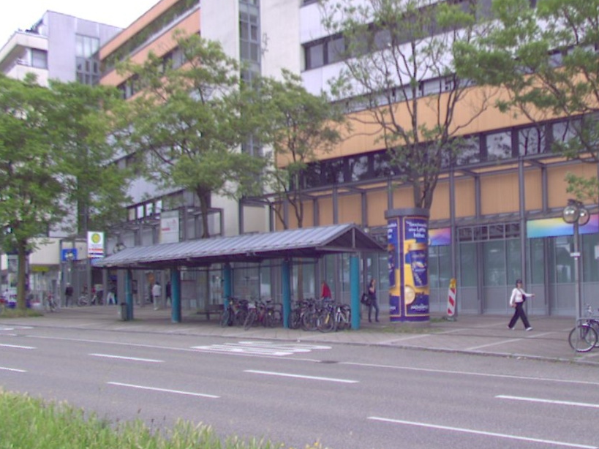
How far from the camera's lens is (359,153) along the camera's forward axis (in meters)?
38.1

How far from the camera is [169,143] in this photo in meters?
34.5

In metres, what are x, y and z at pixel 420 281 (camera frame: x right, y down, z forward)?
(4.18, 1.92, 24.77)

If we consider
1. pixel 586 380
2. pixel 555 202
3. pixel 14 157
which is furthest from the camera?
pixel 14 157

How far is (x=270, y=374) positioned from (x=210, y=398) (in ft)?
12.9

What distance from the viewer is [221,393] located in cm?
1170

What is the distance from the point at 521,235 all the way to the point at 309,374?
659 inches

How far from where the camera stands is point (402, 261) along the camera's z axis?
2489 centimetres

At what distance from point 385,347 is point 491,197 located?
1415 cm

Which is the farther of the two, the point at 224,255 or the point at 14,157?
the point at 14,157

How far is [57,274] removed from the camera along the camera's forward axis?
64633mm

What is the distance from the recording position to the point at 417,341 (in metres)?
21.5

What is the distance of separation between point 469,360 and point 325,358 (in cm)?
381

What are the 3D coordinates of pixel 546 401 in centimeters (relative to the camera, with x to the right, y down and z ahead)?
(367, 255, 1033)

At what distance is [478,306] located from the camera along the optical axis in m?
32.3

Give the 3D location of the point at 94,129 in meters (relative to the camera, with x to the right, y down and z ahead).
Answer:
(-9.45, -4.29, 36.65)

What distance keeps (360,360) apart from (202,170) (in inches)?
608

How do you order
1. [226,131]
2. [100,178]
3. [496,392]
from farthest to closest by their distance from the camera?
1. [100,178]
2. [226,131]
3. [496,392]

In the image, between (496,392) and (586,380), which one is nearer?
(496,392)

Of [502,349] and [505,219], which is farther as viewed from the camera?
[505,219]

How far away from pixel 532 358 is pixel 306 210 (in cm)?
2462

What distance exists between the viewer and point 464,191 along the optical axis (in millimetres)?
33563

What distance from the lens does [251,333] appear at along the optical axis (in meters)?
27.0
